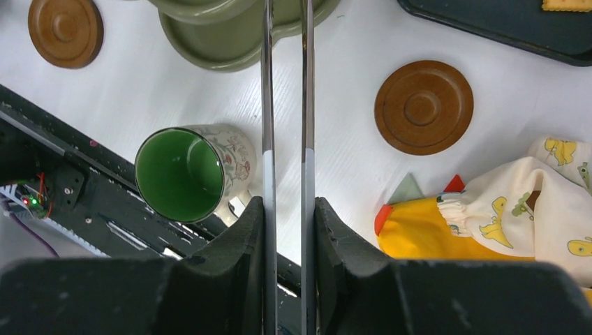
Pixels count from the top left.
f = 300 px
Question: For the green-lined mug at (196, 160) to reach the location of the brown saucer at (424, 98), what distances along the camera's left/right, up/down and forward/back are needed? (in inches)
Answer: 11.2 inches right, then 2.8 inches up, then 2.3 inches back

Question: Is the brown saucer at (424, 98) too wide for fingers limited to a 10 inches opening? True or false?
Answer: False

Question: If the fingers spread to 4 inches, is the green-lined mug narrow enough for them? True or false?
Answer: False

